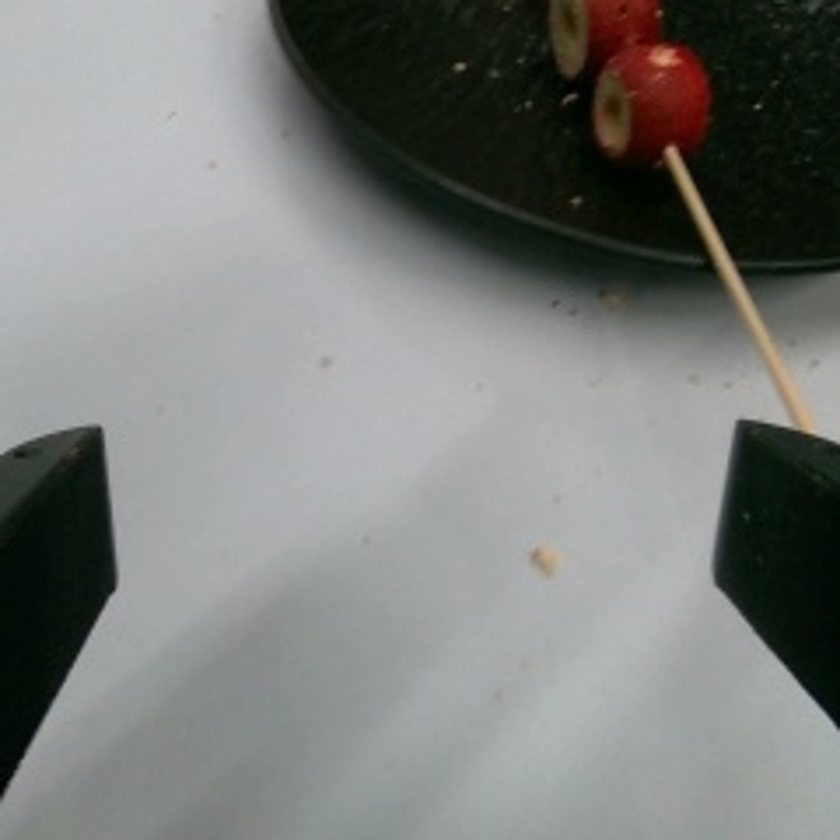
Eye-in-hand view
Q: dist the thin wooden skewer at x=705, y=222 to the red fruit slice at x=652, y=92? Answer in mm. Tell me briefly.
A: 35 millimeters or so.
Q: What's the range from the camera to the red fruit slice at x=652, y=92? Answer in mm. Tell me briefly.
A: Its depth is about 176 millimeters.
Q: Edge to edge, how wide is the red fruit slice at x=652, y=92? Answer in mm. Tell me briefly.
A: It measures about 26 millimeters.
